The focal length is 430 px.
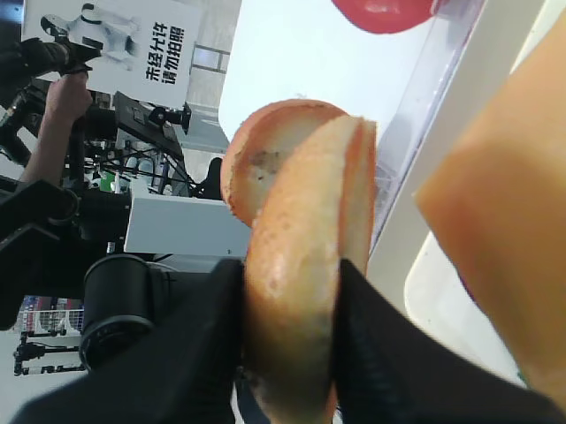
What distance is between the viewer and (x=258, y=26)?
542 millimetres

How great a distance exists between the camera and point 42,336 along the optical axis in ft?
11.896

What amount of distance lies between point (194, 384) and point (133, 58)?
3.104 m

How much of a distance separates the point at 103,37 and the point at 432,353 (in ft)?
10.159

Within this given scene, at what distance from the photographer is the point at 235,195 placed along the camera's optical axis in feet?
0.864

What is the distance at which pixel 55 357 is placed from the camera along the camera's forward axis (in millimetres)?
3590

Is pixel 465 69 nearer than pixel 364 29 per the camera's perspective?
Yes

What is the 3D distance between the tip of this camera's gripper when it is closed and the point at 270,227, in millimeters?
27

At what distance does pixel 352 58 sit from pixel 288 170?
25.1 centimetres

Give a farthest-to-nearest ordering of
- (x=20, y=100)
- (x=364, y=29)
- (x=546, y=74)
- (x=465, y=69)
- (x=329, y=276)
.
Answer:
(x=20, y=100) → (x=364, y=29) → (x=465, y=69) → (x=546, y=74) → (x=329, y=276)

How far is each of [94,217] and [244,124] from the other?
0.780 meters

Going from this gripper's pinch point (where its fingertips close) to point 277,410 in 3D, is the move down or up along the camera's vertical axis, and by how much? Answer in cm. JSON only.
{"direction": "down", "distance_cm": 2.5}

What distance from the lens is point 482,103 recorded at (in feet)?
0.684

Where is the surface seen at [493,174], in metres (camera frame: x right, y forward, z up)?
(0.068, 0.143, 0.008)

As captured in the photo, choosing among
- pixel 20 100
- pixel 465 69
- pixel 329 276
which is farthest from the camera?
pixel 20 100

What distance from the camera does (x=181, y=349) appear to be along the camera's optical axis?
7.3cm

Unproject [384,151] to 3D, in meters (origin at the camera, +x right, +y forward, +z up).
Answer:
(0.065, 0.286, 0.031)

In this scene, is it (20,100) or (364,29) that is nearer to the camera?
(364,29)

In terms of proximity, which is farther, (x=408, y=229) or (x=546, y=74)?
(x=408, y=229)

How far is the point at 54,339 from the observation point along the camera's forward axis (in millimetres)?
3640

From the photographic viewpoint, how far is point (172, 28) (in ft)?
9.323

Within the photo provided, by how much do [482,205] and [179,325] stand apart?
0.109 meters

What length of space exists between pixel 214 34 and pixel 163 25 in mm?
700

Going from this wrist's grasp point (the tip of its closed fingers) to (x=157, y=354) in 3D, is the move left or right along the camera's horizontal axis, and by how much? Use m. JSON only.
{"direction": "left", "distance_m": 0.021}

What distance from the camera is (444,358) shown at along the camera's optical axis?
71 mm

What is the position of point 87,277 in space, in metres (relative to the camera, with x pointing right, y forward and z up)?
(-0.191, 0.420, -0.077)

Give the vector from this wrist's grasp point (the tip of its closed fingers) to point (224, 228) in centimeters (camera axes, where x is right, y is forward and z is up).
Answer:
(-13.5, 82.8, -4.1)
